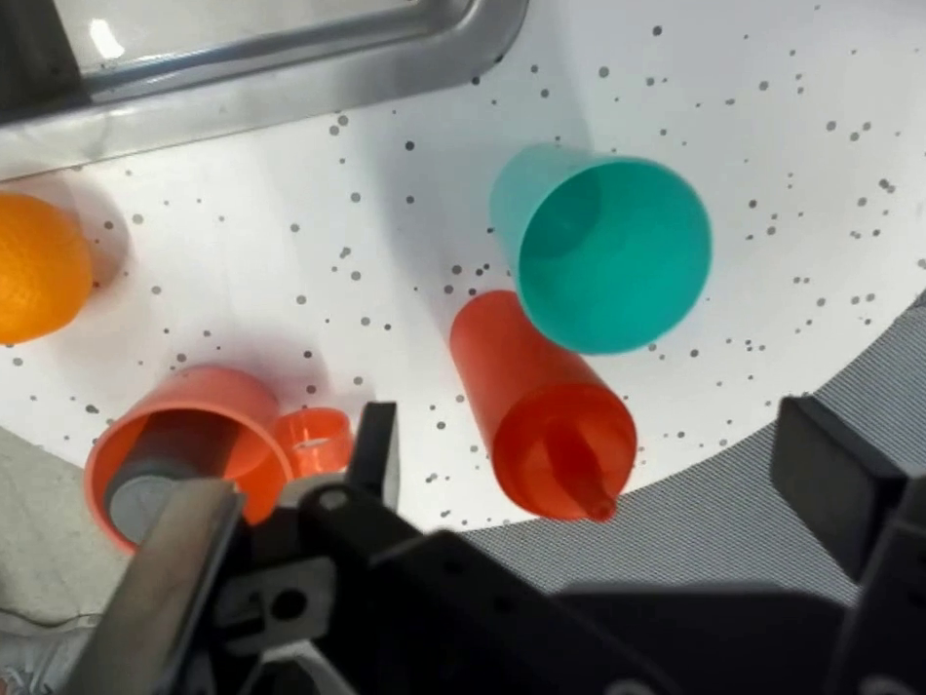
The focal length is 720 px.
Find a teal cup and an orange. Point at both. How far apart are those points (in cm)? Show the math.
Teal cup: pixel (616, 256), depth ≈ 18.7 cm
Orange: pixel (0, 268), depth ≈ 17.8 cm
Difference across the image ≈ 15.5 cm
Depth difference = 18.7 − 17.8 = 0.9 cm
Distance = √(difference across the image² + depth difference²) = √(15.5² + 0.9²) = 15.5 cm
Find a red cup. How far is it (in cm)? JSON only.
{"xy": [202, 383], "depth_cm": 21.5}
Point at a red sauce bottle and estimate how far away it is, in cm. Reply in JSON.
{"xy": [529, 405], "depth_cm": 16.2}
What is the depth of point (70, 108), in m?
0.200
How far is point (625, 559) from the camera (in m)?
0.412
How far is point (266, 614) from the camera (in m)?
0.113
